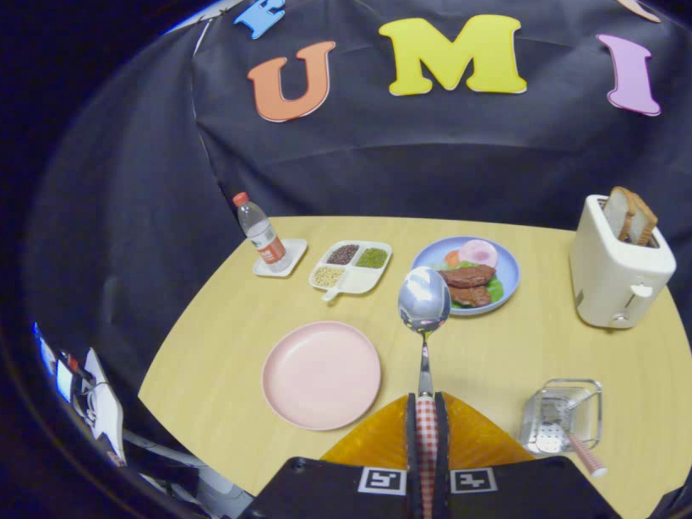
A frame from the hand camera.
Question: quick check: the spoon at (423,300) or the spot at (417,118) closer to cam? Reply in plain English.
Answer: The spoon at (423,300) is closer to the camera.

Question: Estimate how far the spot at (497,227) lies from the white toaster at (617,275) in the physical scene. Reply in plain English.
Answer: Close to 38.1cm.

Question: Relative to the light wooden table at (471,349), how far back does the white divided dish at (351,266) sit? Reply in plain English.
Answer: I'd say 22.8cm.

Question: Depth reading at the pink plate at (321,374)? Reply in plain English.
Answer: The pink plate at (321,374) sits about 40.7cm away.

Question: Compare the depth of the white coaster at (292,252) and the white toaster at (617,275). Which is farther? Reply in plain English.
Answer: The white coaster, by depth.

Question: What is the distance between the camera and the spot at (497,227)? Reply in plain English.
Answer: The depth is 59.3cm.

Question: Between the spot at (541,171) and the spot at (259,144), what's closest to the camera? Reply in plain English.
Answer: That's the spot at (541,171).

